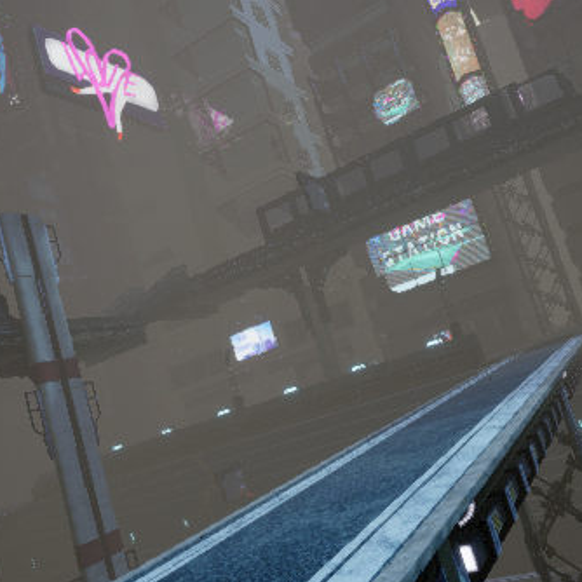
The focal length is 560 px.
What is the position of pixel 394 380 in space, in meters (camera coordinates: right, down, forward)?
(6.86, 5.79, 35.19)

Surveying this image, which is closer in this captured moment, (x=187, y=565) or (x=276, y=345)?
(x=187, y=565)

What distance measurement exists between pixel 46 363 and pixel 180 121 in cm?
4075

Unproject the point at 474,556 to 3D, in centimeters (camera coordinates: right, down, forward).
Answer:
(250, 360, 718)

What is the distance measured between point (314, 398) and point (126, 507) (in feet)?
63.5

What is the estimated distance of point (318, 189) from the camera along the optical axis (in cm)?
3687

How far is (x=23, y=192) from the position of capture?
72602 mm

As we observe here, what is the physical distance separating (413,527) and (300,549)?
1.37 m

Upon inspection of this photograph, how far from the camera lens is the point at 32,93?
254ft

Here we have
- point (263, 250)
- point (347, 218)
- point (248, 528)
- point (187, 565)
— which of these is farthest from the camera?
point (263, 250)

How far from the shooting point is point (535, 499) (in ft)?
98.0

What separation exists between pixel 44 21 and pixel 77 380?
65.9 metres

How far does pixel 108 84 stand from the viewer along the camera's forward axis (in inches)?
2371

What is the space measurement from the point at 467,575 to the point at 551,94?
138 feet

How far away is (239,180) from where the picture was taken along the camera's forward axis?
6032 centimetres

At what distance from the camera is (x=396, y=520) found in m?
5.95

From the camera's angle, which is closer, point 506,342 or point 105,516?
point 105,516

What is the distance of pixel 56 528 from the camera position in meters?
51.4

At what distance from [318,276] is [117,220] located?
44.0 metres

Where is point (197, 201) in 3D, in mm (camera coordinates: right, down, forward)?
(-9389, -9677, 63340)

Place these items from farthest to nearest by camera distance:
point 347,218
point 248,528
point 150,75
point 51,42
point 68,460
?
point 150,75
point 51,42
point 347,218
point 68,460
point 248,528

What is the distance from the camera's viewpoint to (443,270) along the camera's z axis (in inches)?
1707

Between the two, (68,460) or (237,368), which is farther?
(237,368)
